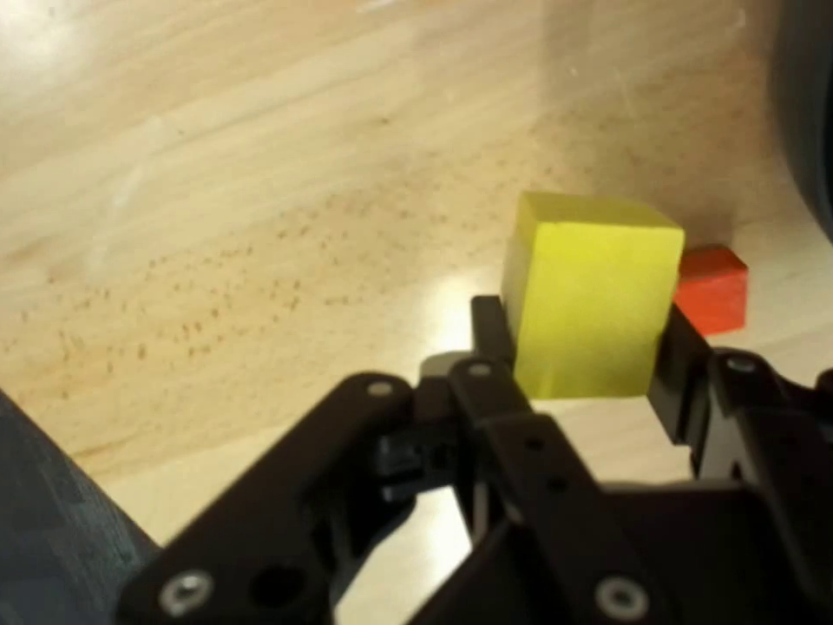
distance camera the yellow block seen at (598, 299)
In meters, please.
0.148m.

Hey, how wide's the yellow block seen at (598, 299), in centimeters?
4.1cm.

